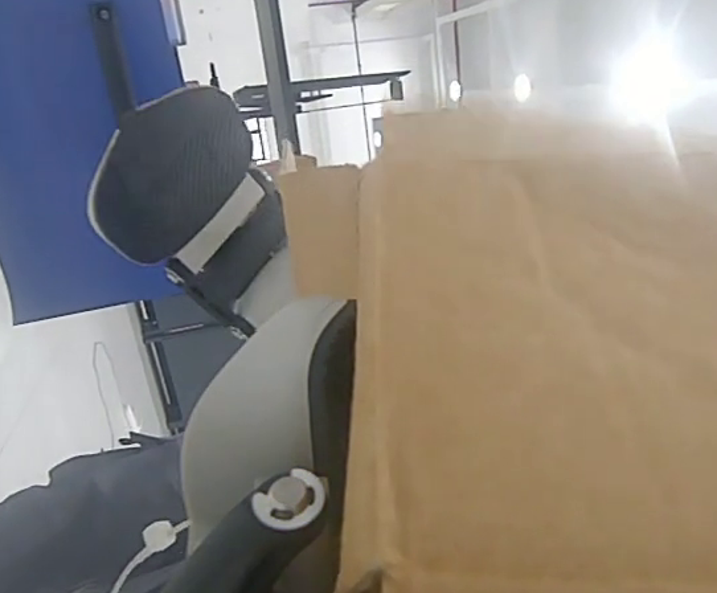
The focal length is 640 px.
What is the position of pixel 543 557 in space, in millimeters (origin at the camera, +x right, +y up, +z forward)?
(19, -26, 61)

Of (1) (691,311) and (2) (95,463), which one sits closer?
(1) (691,311)

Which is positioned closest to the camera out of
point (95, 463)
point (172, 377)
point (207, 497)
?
point (207, 497)

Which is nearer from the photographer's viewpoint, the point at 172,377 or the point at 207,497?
the point at 207,497

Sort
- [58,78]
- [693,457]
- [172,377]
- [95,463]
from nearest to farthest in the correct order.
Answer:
[693,457] → [58,78] → [95,463] → [172,377]

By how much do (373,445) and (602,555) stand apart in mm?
27

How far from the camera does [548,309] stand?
8.9cm

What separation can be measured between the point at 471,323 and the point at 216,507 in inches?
1.79

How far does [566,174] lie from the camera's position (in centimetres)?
11.4

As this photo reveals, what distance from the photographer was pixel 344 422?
0.091m

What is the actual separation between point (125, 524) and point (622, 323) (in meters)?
0.918

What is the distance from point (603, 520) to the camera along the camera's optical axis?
65 millimetres

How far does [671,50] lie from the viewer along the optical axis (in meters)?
5.610

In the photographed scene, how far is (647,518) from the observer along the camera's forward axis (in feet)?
0.212

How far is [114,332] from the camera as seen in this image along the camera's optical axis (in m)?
3.759

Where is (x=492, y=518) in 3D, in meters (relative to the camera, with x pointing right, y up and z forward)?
(0.014, -0.023, 0.065)

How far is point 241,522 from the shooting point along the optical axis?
77 mm

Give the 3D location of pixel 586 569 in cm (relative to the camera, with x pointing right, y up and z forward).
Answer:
(2.3, -2.7, 6.0)

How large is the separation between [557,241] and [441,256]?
0.74 inches

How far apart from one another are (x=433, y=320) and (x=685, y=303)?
37 millimetres

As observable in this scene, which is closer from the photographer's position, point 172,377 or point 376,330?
point 376,330

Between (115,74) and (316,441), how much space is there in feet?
1.881

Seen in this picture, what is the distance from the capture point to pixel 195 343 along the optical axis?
15.030 ft
